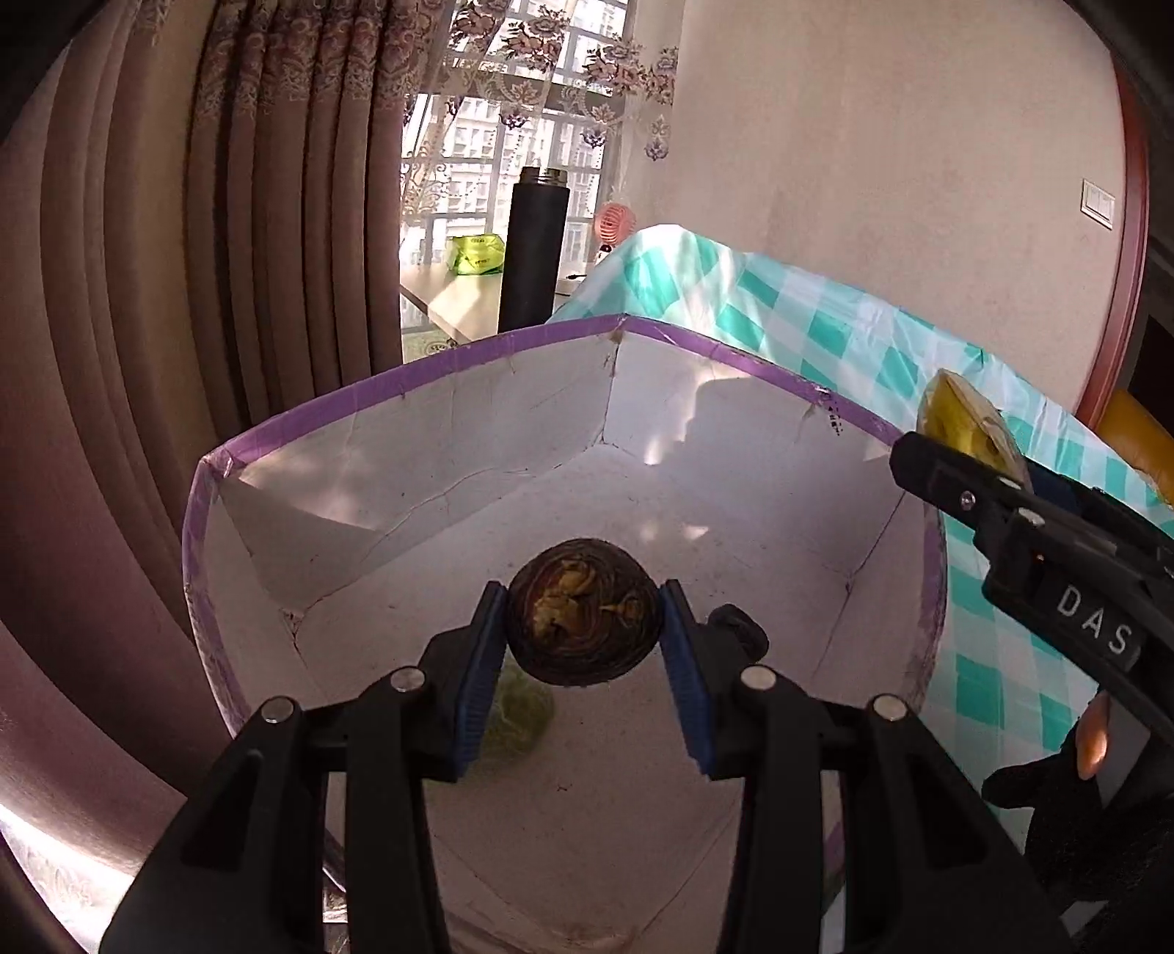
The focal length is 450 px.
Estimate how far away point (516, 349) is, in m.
0.278
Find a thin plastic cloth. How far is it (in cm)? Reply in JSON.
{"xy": [850, 346], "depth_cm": 51.9}
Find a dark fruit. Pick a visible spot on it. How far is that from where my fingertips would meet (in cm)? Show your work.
Where the fingertips would meet: pixel (585, 599), depth ≈ 13.1 cm
Dark fruit: pixel (585, 607), depth ≈ 10.6 cm
Forward = object depth - fingertip depth = 10.6 - 13.1 = -2.5 cm
Right of the fingertips ≈ 0.0 cm
Down from the fingertips ≈ -0.5 cm
Total distance = √(forward² + right² + down²) = √((-2.5)² + 0.0² + (-0.5)²) = 2.5 cm
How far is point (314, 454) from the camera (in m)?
0.192
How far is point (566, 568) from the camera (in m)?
0.111
